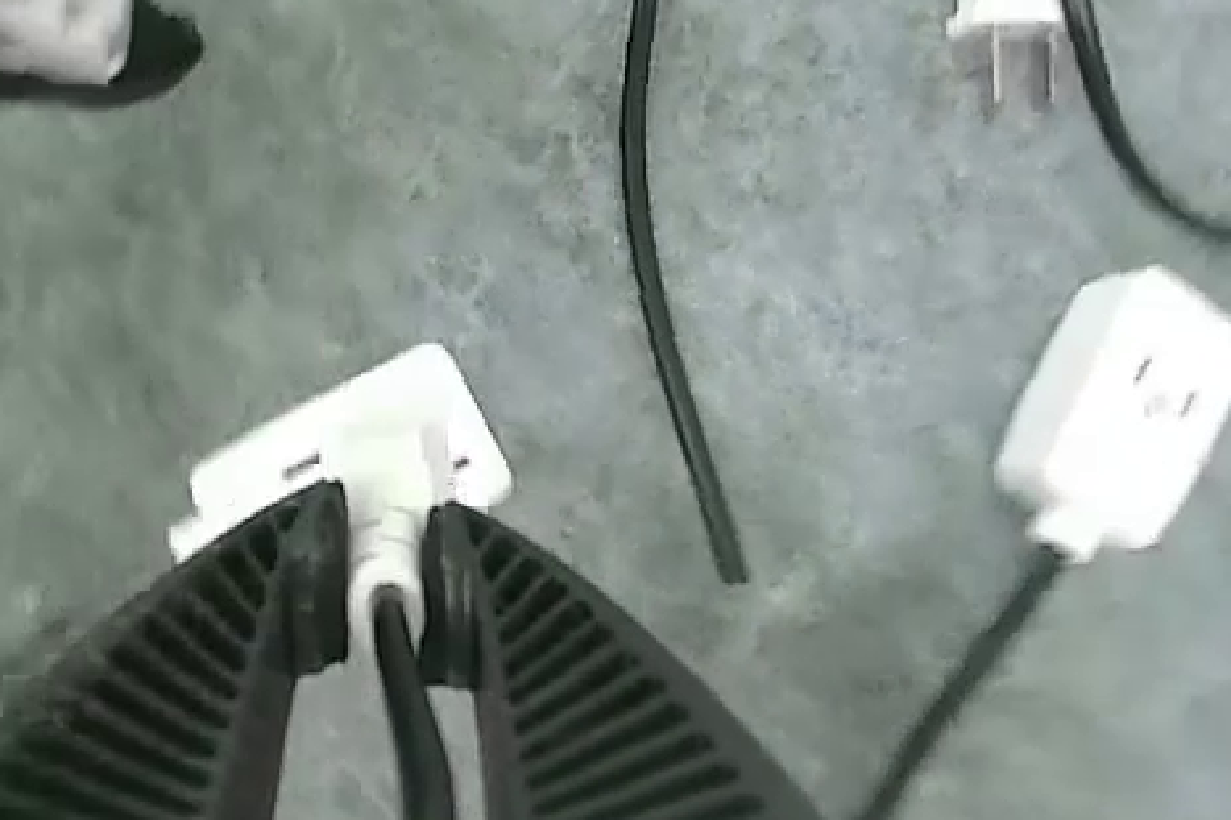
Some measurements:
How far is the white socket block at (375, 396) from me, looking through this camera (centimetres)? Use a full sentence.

From where the picture was taken, the white socket block at (375, 396) is about 20.2 centimetres away.

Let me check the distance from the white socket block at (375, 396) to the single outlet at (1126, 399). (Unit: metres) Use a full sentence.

The distance of the white socket block at (375, 396) from the single outlet at (1126, 399) is about 0.145 metres.

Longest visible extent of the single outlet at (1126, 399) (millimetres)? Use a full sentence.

The true length of the single outlet at (1126, 399), not its pixel size, is 58 millimetres.

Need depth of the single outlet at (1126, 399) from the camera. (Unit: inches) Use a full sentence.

The estimated depth of the single outlet at (1126, 399) from the camera is 9.1 inches.

